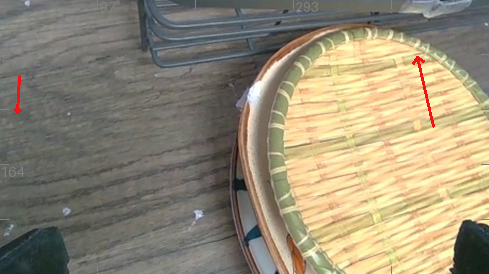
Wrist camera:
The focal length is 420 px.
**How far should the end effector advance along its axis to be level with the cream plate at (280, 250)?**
8 centimetres.

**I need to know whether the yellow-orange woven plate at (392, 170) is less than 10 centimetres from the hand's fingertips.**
No.

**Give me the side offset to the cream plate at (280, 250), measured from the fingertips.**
1 centimetre right.

